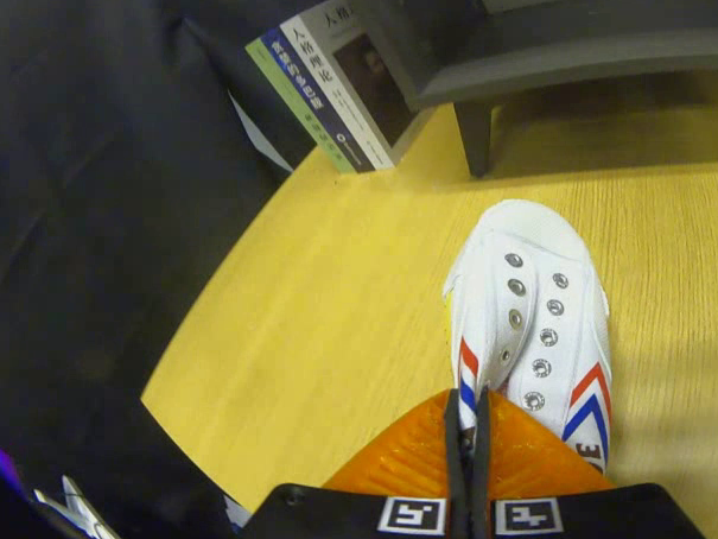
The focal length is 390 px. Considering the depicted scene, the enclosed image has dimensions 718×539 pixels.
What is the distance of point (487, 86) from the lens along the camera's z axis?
0.685ft

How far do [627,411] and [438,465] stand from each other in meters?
0.13

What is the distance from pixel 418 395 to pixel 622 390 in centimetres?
12.5

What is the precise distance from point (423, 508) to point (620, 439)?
148mm

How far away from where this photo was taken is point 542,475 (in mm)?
80

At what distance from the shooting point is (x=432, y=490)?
0.270ft

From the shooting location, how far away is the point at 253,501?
266 millimetres

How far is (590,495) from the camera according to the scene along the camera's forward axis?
6.0cm

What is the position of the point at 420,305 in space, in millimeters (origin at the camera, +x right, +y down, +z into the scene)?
(45, 31, 284)

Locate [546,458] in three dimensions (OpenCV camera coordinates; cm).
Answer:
(4.7, 6.2, 8.7)

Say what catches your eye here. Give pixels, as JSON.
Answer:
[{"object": "shoe cabinet", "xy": [583, 50]}, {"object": "white sneaker", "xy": [535, 311]}]

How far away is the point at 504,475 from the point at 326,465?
0.20 m

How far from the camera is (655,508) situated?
48 millimetres

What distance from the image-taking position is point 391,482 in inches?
3.44

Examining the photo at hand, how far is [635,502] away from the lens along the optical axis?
0.172 feet
